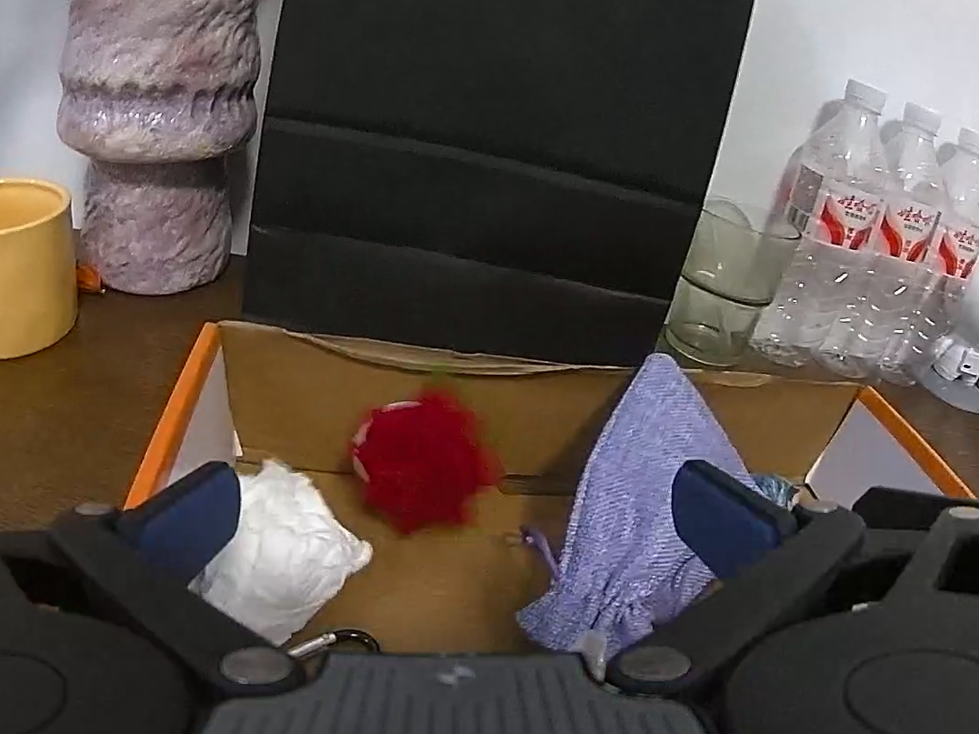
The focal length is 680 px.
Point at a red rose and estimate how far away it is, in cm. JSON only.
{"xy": [424, 464], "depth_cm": 25.8}
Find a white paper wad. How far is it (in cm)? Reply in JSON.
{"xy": [279, 550], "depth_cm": 21.5}
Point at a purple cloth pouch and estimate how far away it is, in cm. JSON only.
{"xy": [643, 509], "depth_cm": 23.4}
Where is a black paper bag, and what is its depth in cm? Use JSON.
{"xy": [506, 100], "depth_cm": 35.7}
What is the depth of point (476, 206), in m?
0.38
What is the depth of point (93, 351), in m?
0.35
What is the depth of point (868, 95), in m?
0.42
